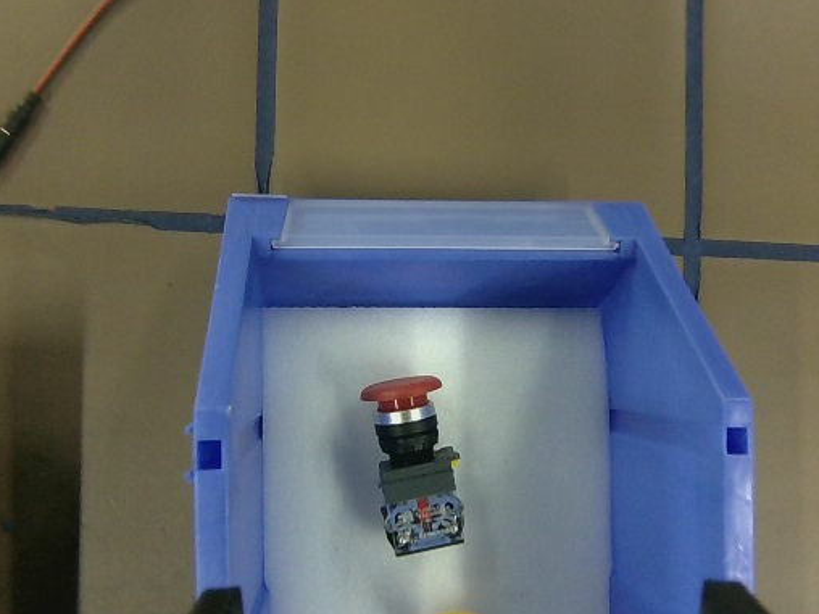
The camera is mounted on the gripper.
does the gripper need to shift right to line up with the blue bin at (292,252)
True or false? false
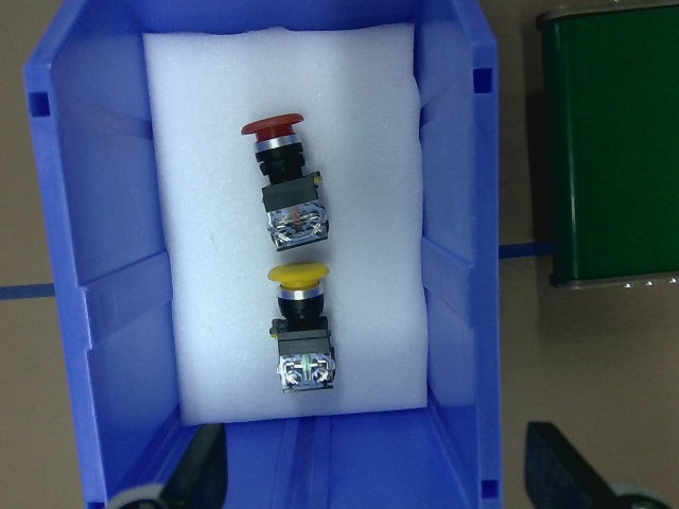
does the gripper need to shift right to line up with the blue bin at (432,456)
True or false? true
